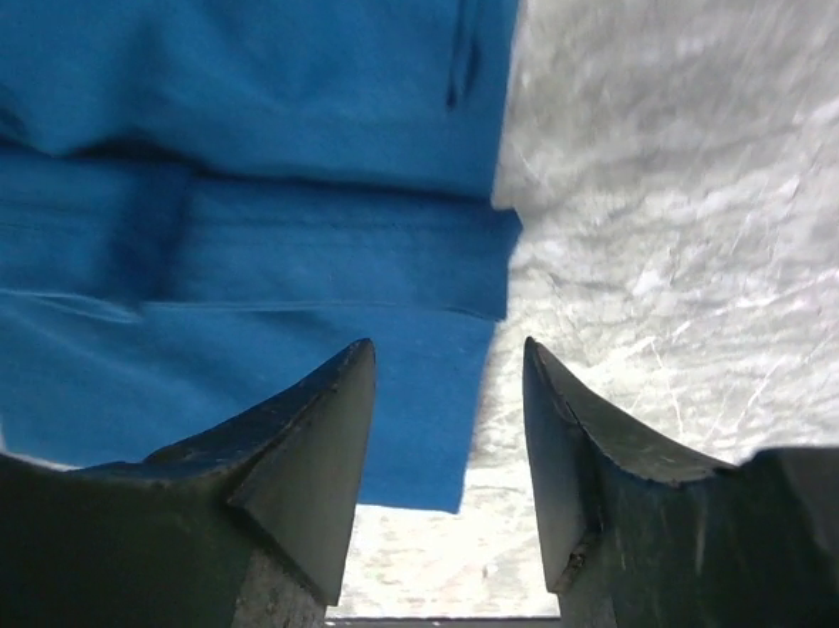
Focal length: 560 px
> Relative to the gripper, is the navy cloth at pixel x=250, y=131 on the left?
yes
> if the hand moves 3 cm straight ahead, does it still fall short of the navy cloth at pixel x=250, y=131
yes
